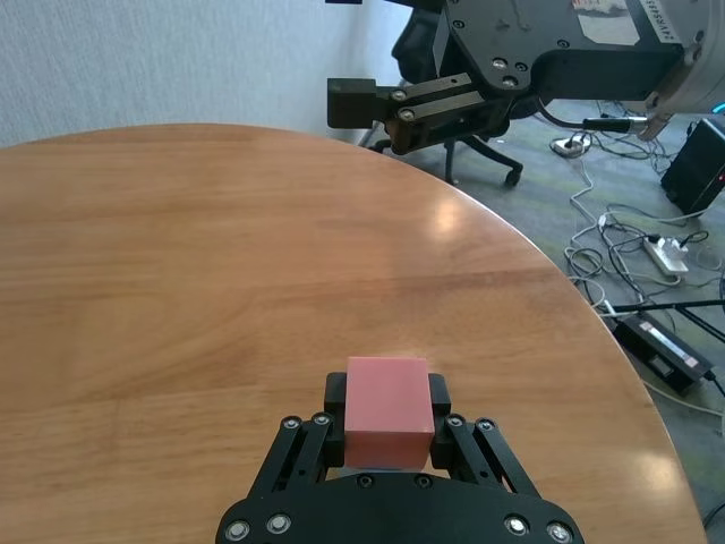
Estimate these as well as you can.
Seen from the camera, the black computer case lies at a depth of 161.9 centimeters.
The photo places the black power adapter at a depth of 109.9 centimeters.
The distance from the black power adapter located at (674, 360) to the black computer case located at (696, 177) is 89.9 centimeters.
